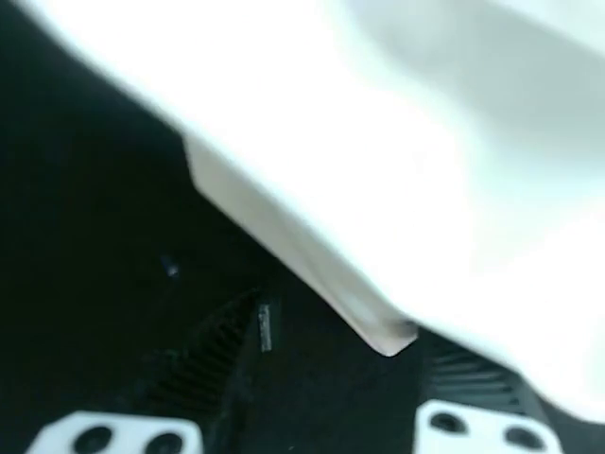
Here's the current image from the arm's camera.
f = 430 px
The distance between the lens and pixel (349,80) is 12.3 centimeters.
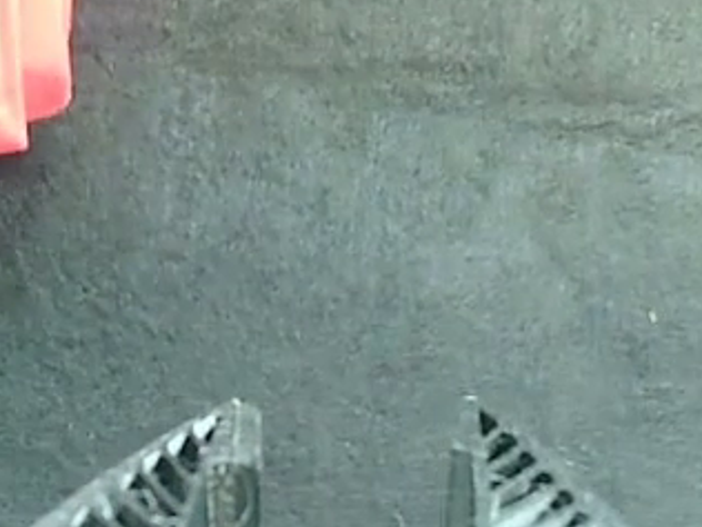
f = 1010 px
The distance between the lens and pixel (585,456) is 21.9 centimeters.
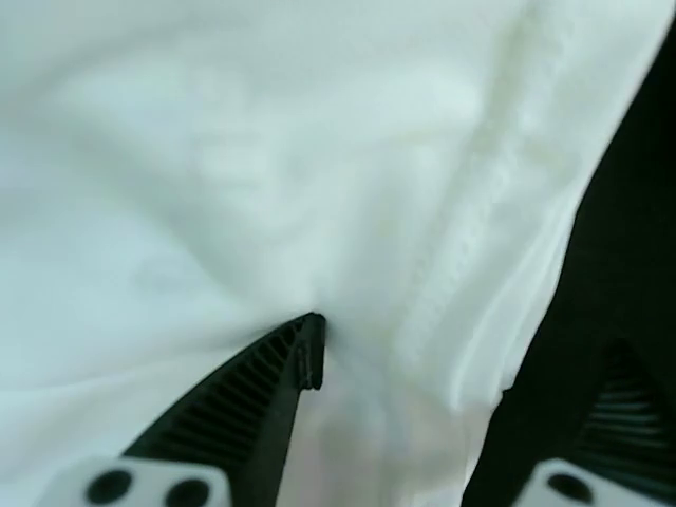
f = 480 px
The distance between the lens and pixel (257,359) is 11.6 centimeters.
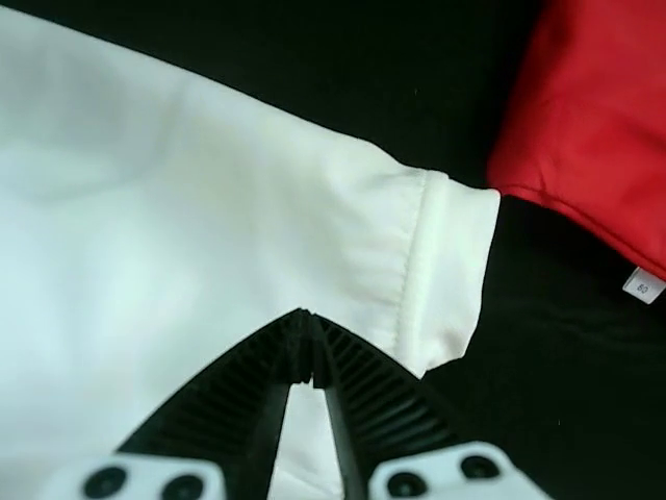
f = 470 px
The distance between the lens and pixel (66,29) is 17.5 centimeters.
